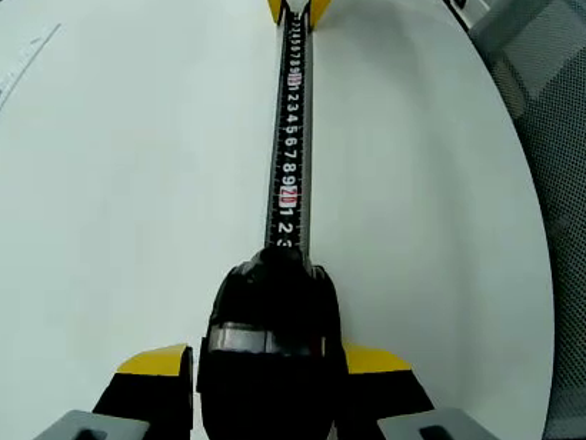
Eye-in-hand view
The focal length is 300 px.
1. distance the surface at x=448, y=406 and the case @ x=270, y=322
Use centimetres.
14.7 cm.
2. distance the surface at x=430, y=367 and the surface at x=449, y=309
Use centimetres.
3.8 cm.
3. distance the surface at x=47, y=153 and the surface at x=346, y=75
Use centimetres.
27.5 cm.
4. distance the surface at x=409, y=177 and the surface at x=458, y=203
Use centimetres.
4.1 cm.
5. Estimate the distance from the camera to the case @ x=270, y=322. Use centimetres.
8.5 cm.
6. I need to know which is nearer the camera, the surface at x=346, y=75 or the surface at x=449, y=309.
The surface at x=449, y=309.
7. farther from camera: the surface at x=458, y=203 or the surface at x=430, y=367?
The surface at x=458, y=203.
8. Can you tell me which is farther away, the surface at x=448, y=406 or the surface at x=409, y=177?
The surface at x=409, y=177.
